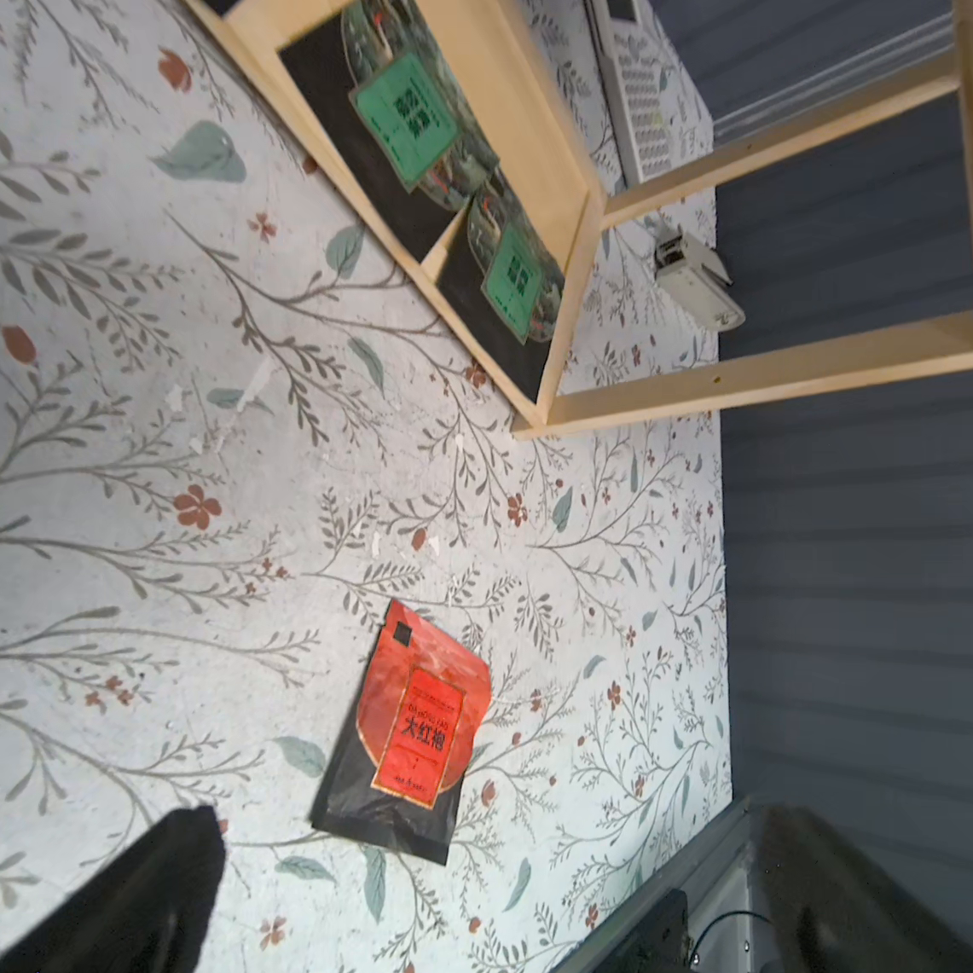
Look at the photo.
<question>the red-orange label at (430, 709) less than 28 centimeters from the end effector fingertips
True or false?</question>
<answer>True.</answer>
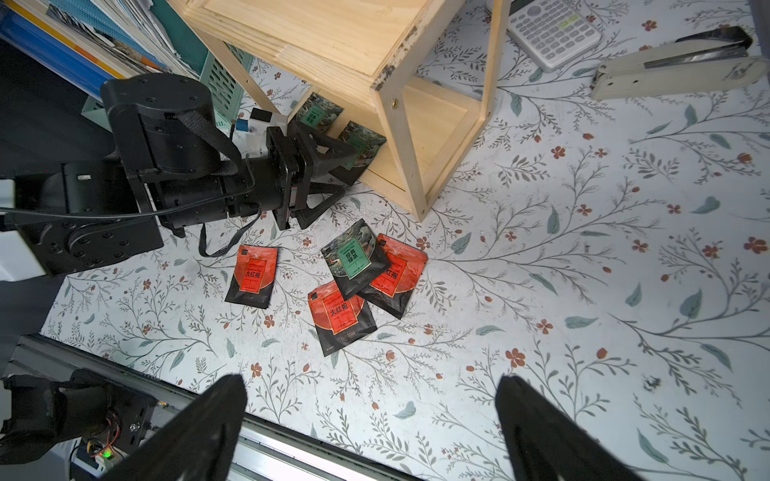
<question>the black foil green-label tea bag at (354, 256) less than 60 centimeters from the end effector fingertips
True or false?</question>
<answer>True.</answer>
